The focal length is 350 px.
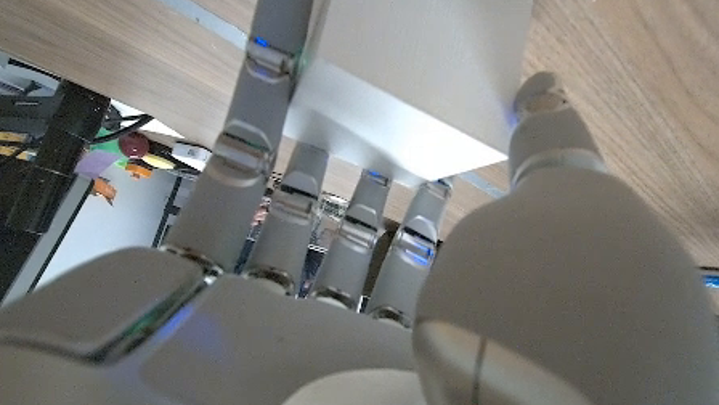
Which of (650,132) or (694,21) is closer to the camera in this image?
(694,21)

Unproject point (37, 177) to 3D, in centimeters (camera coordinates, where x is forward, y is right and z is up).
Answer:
(42.4, -34.5, 2.4)

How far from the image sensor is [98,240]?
188.0cm

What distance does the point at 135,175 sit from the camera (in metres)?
1.783

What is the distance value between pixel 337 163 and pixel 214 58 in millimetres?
169

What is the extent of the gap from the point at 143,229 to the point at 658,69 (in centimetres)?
220.0

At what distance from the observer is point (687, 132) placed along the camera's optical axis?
0.170 metres

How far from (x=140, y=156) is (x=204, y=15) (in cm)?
69.2

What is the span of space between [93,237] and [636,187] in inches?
87.15

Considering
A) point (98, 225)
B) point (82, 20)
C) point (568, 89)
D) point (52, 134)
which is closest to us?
point (568, 89)

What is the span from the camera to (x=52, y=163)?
0.428 metres

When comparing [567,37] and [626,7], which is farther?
[567,37]

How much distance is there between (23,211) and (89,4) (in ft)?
0.953

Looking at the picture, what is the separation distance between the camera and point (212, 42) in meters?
0.237

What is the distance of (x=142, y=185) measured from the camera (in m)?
1.975

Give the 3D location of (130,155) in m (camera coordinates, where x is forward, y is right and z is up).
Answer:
(0.789, -0.465, 0.089)

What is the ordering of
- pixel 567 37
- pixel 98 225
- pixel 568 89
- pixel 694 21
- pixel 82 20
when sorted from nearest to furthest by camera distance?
pixel 694 21, pixel 567 37, pixel 568 89, pixel 82 20, pixel 98 225

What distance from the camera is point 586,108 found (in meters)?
0.178

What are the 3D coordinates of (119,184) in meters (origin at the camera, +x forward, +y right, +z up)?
(1.932, -1.195, 0.082)

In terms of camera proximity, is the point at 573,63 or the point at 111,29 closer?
the point at 573,63

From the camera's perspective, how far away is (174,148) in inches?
29.71

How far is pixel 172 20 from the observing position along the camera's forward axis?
227 millimetres
